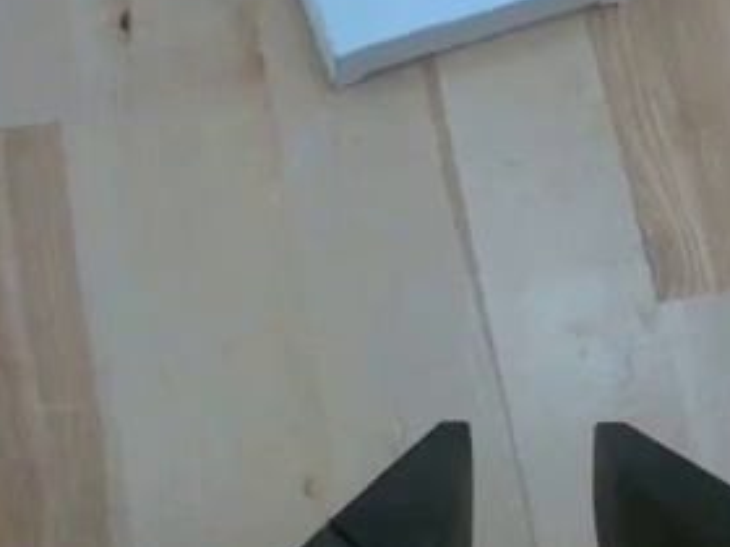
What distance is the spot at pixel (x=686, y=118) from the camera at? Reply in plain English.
Maybe 8.8 in.
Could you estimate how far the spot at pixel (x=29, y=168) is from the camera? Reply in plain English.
About 8.6 in.
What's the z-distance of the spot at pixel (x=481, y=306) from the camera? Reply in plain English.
I'd estimate 8.2 in.
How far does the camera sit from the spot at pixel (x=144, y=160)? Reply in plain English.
Estimated at 8.6 in.
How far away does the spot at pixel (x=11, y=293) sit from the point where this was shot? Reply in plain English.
It's 8.2 in away.
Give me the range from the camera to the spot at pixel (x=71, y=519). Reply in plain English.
Depth: 7.7 in.
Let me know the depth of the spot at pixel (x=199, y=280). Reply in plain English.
8.3 in, roughly.
